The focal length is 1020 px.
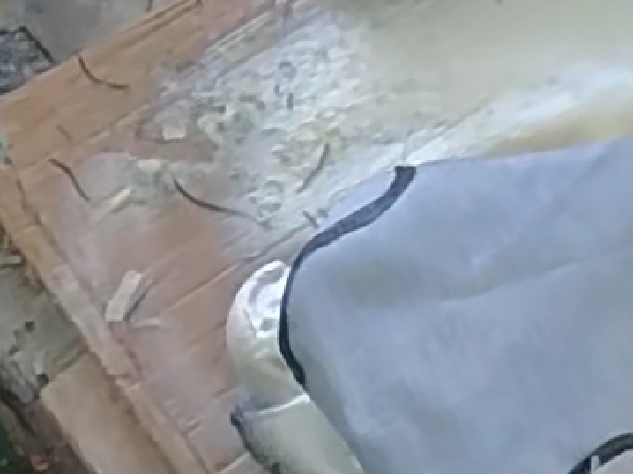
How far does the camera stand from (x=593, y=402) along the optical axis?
1.819 feet

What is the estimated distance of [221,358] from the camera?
0.68 m

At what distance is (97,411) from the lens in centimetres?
68.9

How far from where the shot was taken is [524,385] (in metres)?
0.54

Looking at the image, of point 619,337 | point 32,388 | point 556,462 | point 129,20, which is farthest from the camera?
point 129,20

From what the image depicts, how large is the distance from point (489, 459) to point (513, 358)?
5.8cm

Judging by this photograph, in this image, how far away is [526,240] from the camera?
59.2cm

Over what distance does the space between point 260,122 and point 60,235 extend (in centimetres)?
16.6

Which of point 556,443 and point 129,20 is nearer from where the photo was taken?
point 556,443

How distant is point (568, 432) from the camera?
54.0 centimetres

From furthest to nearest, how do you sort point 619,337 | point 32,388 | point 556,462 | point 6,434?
point 6,434, point 32,388, point 619,337, point 556,462

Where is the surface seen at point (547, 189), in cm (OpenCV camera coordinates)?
(13.8, -2.9, 62.5)

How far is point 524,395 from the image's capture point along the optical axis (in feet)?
1.77

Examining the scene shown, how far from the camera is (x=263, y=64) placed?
76.2 cm

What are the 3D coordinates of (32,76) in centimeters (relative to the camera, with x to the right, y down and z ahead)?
(-21.4, -12.1, 75.2)

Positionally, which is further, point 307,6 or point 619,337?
point 307,6

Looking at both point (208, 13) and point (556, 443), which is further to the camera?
point (208, 13)

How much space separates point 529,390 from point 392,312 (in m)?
0.08

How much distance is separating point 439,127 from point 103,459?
1.098 feet

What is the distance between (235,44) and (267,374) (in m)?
0.28

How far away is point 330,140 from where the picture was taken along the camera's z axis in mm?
749

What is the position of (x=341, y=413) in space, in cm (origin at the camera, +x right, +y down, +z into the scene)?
(1.2, 8.8, 52.5)

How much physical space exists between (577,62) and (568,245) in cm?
23.9
